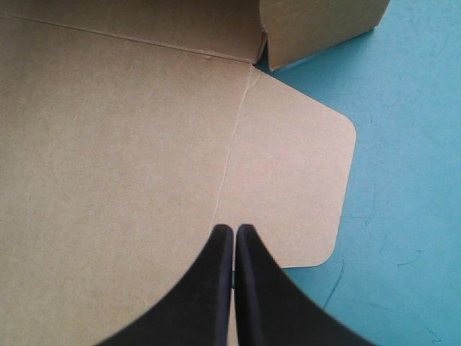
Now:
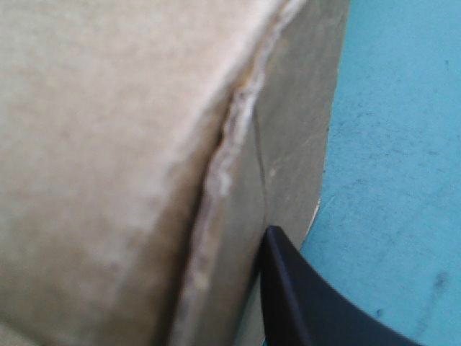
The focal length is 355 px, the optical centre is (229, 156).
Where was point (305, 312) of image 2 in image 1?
on the gripper
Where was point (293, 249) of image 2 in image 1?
on the gripper
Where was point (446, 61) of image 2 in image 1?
out of view
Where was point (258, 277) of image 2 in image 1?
on the gripper
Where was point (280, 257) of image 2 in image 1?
on the gripper
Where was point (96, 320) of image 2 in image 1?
on the gripper
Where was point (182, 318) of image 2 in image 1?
on the gripper
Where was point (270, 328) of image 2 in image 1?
on the gripper
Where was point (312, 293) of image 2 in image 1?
on the gripper
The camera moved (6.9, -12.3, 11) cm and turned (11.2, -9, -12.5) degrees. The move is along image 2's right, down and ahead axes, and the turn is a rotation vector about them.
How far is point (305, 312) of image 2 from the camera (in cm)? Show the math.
Match in image 1: it moves with the camera, so can't triangulate
Estimated depth ≈ 7.1 cm
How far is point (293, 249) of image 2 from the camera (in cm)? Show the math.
Match in image 1: it moves with the camera, so can't triangulate
Estimated depth ≈ 10.1 cm
